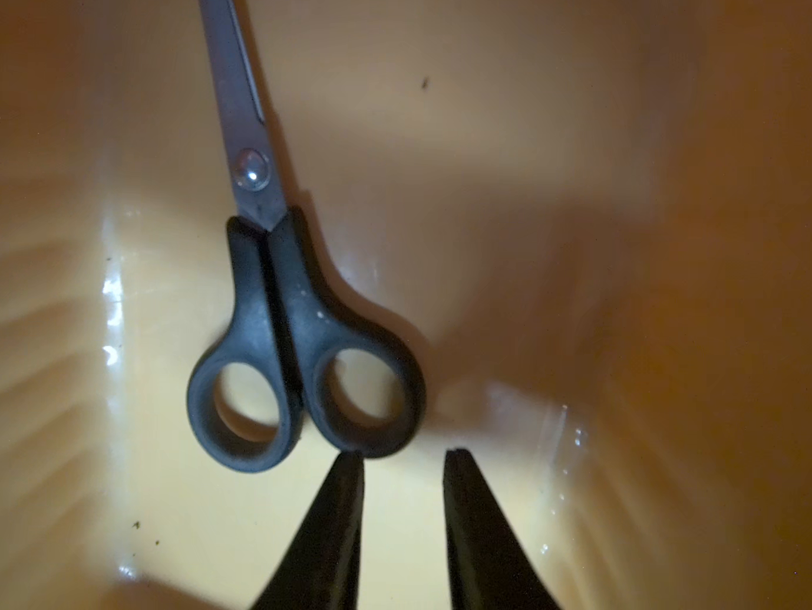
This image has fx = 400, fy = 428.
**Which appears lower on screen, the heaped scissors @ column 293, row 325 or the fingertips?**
In the photo, the fingertips appear lower than the heaped scissors @ column 293, row 325.

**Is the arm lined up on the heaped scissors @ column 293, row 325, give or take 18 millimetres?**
no

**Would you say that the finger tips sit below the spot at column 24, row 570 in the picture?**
No.

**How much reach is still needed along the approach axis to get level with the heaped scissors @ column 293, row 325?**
Still 3.1 centimetres.

